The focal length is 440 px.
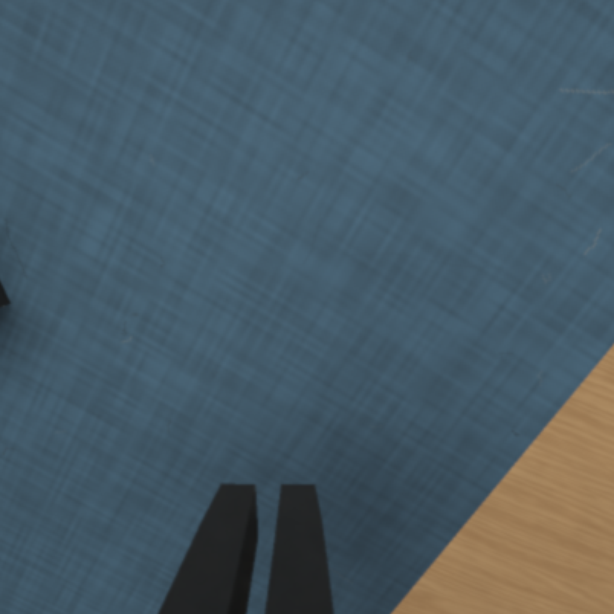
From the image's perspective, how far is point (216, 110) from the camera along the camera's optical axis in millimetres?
129

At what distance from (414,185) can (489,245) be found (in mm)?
28

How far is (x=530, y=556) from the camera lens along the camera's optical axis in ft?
3.467

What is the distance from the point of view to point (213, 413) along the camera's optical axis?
149 mm

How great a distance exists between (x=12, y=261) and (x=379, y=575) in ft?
0.540

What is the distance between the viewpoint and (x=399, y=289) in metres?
0.135

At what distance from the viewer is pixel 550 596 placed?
3.528 feet

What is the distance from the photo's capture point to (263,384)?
0.145 meters

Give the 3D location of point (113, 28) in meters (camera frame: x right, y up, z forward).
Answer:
(-0.053, 0.077, 0.127)

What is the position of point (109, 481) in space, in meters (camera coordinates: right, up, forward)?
(-0.071, -0.063, 0.158)

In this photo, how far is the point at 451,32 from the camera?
12.0 cm

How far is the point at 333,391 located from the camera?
14.3cm

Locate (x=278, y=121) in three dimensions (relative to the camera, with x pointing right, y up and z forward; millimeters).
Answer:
(-8, 52, 128)

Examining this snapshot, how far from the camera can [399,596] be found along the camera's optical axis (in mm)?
158
